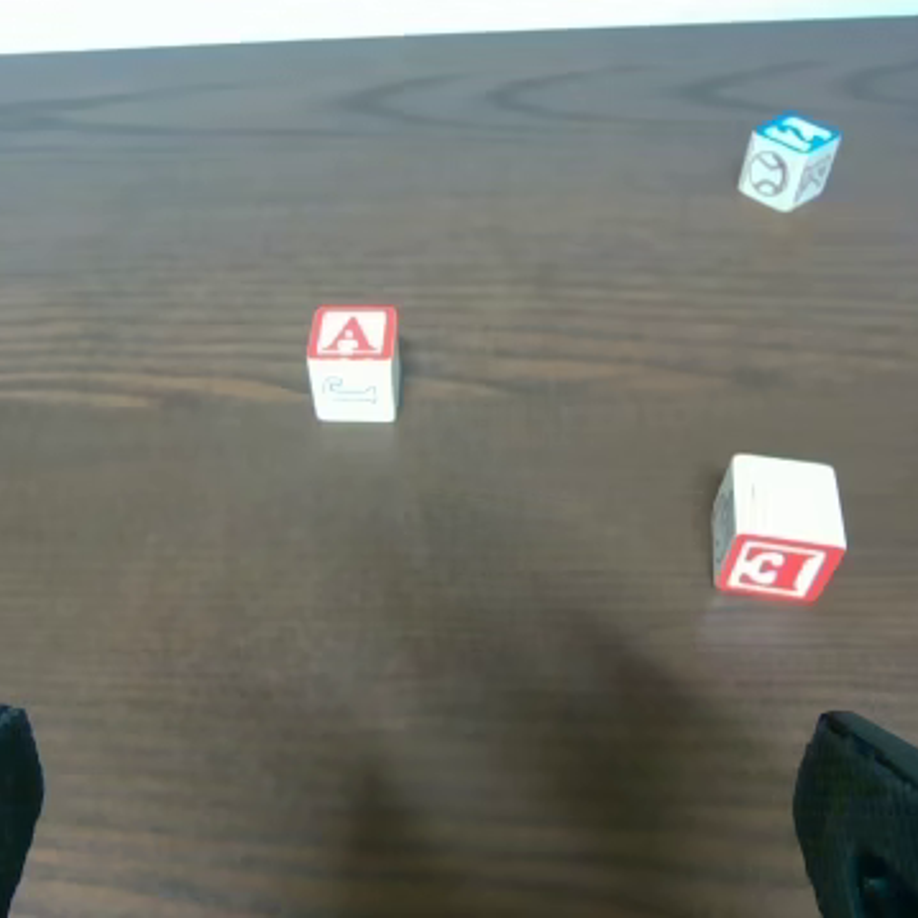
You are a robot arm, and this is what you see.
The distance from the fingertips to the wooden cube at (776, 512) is eighteen centimetres.
